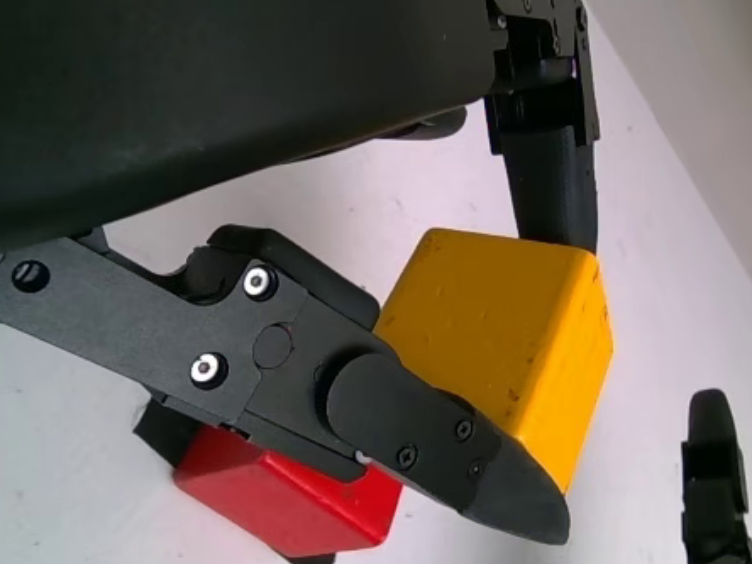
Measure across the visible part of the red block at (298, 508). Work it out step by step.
Real size ~ 6.4 cm
Edges: (173, 477), (390, 531)
Apparent size = sqrt((390 - 173)**2 + (531 - 477)**2) = 224 px
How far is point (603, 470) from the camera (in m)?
0.379
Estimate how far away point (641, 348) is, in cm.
45.0
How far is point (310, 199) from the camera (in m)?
0.261
